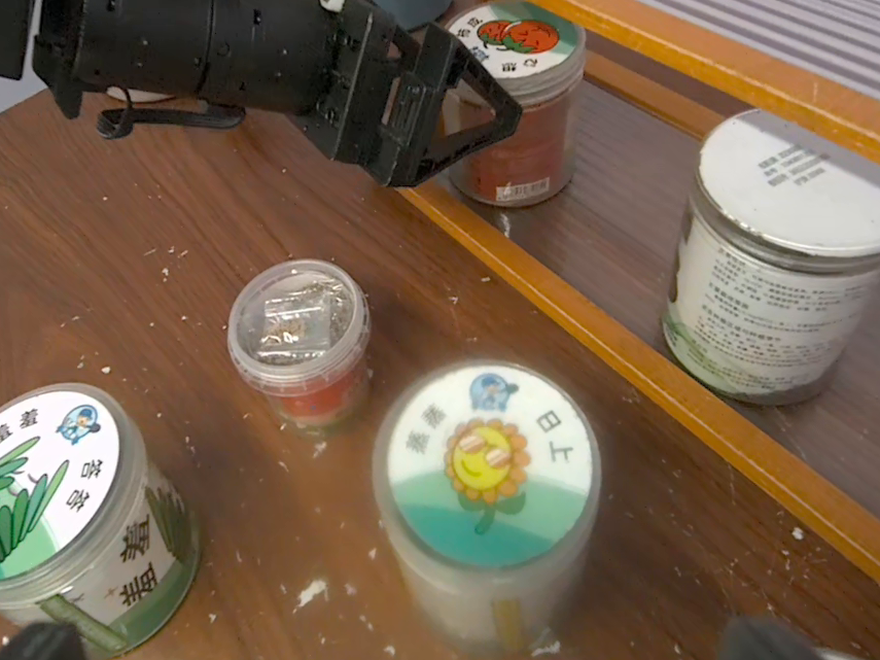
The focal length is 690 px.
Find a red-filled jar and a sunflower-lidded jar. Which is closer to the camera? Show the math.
Red-filled jar: pixel (295, 334), depth ≈ 34.8 cm
Sunflower-lidded jar: pixel (488, 462), depth ≈ 26.1 cm
Comparison: 26.1 < 34.8
Closer to the camera: sunflower-lidded jar
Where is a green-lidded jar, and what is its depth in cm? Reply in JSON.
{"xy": [63, 531], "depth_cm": 26.8}
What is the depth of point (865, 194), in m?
0.276
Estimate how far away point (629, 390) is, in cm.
37.0
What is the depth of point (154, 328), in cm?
45.0
